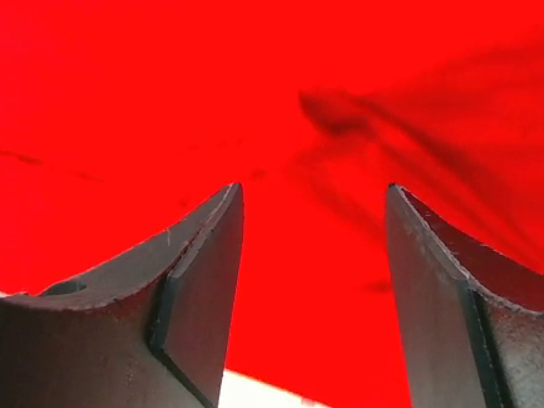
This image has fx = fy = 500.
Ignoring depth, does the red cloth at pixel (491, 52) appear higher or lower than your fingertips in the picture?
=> higher
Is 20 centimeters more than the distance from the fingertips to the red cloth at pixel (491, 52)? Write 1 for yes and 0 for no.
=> 1
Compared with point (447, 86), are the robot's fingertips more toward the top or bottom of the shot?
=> bottom
